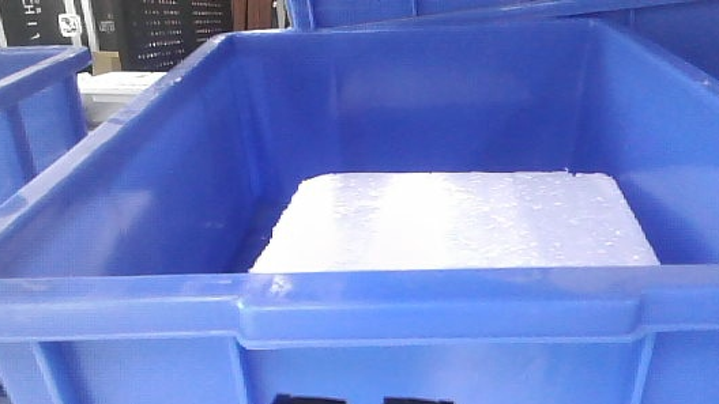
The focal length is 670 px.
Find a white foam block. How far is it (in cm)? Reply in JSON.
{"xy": [350, 221], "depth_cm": 46.8}
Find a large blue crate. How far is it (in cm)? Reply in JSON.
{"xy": [622, 395], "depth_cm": 24.0}
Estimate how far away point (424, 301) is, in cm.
20.2
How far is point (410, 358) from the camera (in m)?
0.233
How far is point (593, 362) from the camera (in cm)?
23.2
